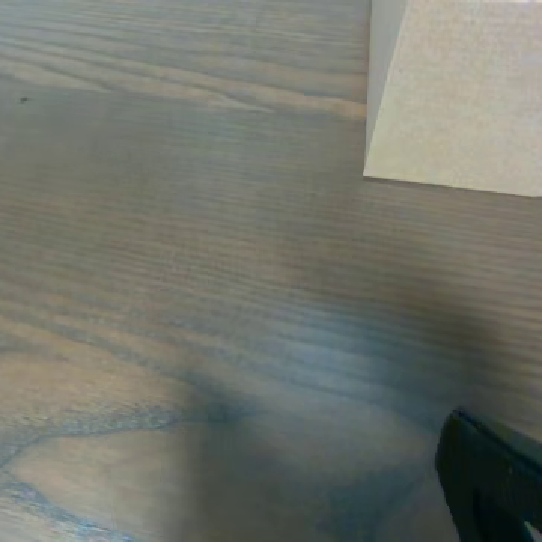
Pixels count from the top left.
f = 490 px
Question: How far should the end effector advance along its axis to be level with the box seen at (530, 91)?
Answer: ~14.2 cm

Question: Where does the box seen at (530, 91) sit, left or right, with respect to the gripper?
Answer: right

